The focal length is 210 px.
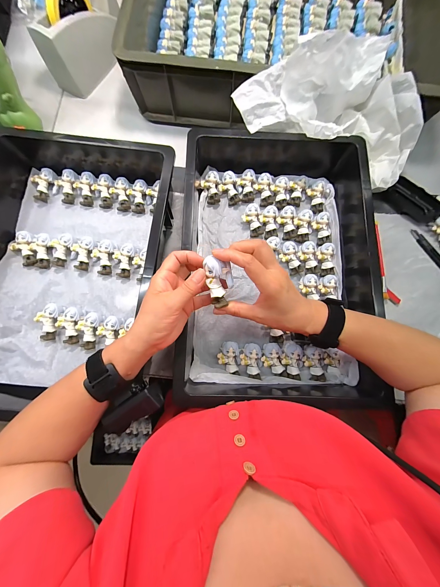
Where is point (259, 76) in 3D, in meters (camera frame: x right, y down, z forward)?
(0.065, -0.357, 0.350)

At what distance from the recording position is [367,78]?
0.334 m

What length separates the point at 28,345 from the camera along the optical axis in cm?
37.5

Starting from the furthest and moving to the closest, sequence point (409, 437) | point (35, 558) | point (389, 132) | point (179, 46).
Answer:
point (179, 46) → point (389, 132) → point (409, 437) → point (35, 558)

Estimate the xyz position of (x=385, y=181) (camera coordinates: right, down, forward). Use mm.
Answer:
(309, -210, 398)

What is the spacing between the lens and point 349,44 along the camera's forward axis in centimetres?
30.4

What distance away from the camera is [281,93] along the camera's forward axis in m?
0.356

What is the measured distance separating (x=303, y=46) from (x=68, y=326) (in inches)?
22.28

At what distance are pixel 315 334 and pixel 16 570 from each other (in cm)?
32.4

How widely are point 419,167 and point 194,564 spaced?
749 mm

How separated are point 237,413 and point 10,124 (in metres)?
0.662

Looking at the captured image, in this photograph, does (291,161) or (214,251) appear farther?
(291,161)

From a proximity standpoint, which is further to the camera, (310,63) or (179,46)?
(179,46)

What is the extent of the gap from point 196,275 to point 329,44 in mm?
383

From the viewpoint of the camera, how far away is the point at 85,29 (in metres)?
0.411

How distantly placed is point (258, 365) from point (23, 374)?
15.87 inches

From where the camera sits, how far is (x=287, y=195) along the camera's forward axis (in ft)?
1.443

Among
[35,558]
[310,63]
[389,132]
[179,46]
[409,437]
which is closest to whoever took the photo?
[35,558]

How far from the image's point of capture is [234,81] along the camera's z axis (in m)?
0.371

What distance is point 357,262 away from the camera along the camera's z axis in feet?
1.309

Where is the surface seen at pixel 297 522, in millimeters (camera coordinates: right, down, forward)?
(60, 178, 165)

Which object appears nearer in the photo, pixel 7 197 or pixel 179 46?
pixel 7 197

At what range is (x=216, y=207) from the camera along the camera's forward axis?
0.437 meters
